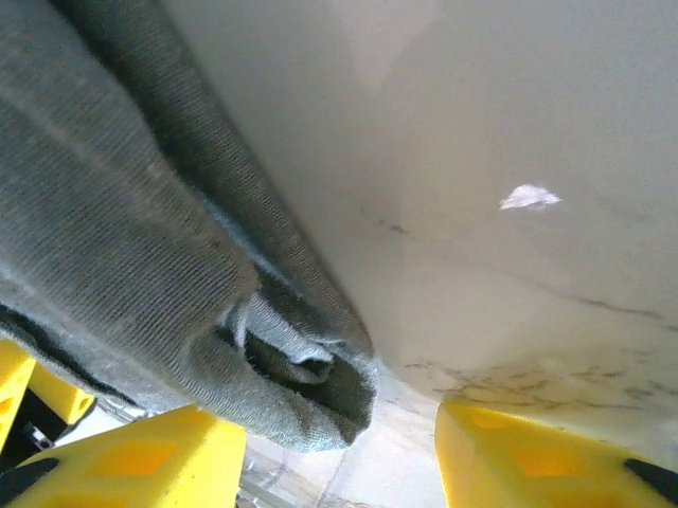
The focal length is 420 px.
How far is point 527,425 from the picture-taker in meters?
0.074

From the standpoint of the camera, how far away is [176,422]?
77 millimetres

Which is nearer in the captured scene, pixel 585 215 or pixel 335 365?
pixel 585 215

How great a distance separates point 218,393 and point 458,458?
46 millimetres

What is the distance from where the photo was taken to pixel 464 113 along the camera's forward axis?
0.045 m

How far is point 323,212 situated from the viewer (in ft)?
0.225

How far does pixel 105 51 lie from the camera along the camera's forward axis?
5.3 cm

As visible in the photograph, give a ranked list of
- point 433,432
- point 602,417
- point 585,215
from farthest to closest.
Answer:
point 433,432
point 602,417
point 585,215

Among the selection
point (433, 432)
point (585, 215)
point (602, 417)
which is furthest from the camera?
point (433, 432)

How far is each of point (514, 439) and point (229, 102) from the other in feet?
0.237

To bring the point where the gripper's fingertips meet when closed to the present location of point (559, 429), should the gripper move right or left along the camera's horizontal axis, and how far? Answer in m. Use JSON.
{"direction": "right", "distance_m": 0.040}

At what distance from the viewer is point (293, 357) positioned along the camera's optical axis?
3.26 inches

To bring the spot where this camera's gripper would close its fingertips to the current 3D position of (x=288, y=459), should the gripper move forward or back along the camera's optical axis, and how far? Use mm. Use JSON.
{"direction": "forward", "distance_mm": 124}

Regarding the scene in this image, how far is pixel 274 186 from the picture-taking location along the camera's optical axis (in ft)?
0.232

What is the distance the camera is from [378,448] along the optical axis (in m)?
0.133

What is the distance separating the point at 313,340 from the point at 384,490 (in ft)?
0.379

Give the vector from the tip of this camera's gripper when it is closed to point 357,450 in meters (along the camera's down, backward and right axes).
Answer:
(0.032, -0.053, 0.006)

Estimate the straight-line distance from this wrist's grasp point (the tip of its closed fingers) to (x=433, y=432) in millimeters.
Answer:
27

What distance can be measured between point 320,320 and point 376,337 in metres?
0.015

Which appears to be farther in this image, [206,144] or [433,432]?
[433,432]

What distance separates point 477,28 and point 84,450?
81 millimetres

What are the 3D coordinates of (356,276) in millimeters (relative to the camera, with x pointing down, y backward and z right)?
(4, -76, 3)

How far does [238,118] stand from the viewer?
2.52 inches

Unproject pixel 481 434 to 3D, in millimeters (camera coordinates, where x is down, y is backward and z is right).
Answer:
(31, -72, 25)

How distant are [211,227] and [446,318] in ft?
0.136

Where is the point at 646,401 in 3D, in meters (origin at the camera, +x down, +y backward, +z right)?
(0.021, -0.061, 0.045)
